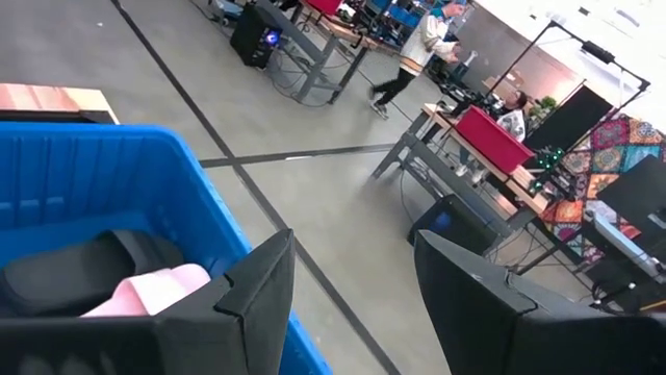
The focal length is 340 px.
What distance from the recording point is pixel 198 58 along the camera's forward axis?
3.200m

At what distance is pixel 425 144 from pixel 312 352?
2.800 meters

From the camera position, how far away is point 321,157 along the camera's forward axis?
121.78 inches

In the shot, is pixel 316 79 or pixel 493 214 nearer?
pixel 493 214

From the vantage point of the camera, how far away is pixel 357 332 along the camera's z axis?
1.871 meters

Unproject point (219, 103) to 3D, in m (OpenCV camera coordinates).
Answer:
(-0.927, -0.673, 2.821)

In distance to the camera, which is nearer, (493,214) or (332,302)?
(332,302)

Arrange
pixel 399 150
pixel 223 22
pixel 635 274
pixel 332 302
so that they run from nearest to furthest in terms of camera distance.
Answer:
pixel 332 302
pixel 635 274
pixel 399 150
pixel 223 22

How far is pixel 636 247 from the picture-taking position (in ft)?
7.851

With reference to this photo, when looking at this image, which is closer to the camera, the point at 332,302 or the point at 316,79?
the point at 332,302

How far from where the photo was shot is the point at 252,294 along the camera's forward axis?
0.065 metres

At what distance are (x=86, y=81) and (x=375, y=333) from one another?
2.384m

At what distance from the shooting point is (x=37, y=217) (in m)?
0.541

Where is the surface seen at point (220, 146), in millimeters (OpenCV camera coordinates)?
(-788, -273, 2421)

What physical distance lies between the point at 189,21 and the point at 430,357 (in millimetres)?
3932

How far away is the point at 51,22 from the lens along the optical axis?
244.4cm

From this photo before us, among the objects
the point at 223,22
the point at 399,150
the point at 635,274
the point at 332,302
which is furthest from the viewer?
the point at 223,22

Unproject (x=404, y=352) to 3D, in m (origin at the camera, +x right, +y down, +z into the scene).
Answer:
(0.422, 0.961, 1.939)

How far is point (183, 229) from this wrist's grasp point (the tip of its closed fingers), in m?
0.549

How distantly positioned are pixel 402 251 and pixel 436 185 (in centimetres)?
85.2

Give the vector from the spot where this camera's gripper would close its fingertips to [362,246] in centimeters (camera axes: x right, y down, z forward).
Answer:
(22.0, 42.6, 235.4)

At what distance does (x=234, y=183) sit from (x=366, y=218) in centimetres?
110.1

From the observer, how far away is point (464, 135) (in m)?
2.645

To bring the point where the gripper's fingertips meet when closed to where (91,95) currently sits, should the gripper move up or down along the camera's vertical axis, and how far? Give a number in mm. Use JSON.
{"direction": "up", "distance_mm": 243}

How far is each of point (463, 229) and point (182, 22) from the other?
348.1 centimetres

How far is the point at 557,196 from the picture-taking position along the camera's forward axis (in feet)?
8.822

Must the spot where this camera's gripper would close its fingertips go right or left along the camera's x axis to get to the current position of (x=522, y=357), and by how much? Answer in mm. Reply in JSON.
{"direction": "right", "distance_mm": 23}
